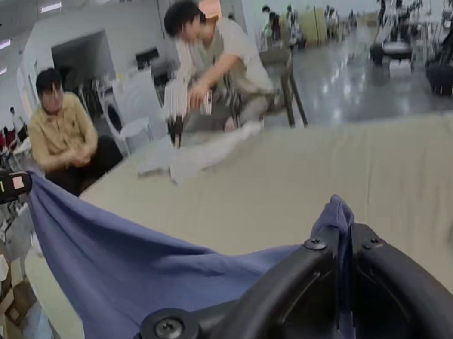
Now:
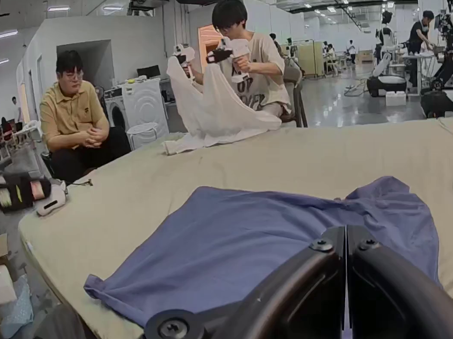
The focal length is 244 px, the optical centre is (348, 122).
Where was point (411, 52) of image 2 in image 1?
[415, 17]
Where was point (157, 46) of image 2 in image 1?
[153, 28]
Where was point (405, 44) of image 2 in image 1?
[410, 8]
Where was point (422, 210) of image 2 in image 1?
hidden
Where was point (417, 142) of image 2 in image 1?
[412, 156]
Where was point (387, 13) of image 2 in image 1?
out of view
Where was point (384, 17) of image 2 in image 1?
out of view
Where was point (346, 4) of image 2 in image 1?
out of view
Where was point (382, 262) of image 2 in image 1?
on the gripper
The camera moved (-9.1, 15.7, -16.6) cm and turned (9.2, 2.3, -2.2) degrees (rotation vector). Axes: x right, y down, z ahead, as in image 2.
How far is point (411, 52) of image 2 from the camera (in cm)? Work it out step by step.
Match in image 1: (415, 17)
Lens distortion: too large to triangulate
Depth by eye ≈ 409.0 cm
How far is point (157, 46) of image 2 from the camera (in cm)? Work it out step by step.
Match in image 1: (153, 28)
Lens distortion: too large to triangulate
Depth by eye ≈ 595.3 cm
